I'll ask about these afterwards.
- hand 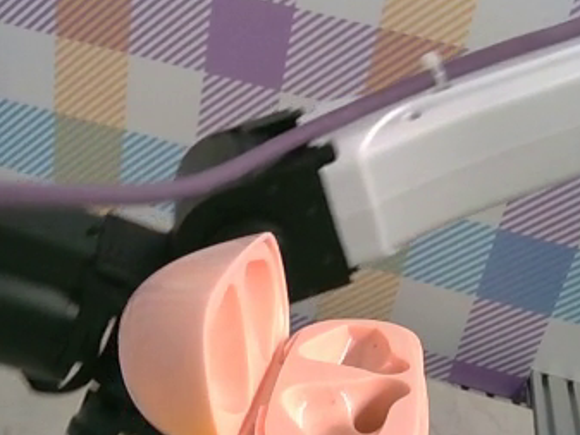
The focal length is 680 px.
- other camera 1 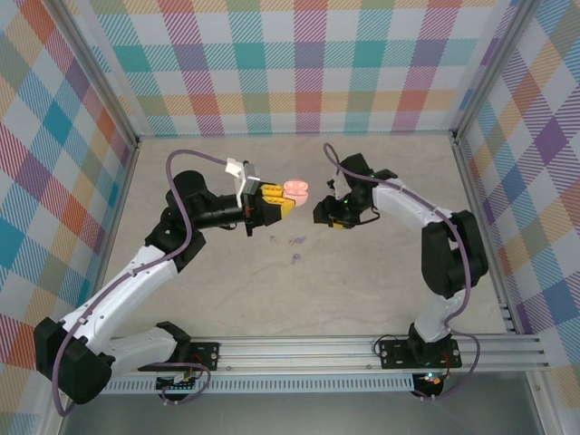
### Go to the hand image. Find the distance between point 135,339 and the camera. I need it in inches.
3

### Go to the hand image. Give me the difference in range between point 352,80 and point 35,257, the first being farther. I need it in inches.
18

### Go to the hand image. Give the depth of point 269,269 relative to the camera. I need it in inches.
4

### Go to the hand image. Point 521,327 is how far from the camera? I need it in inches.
30

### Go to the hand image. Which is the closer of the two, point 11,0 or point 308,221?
point 308,221

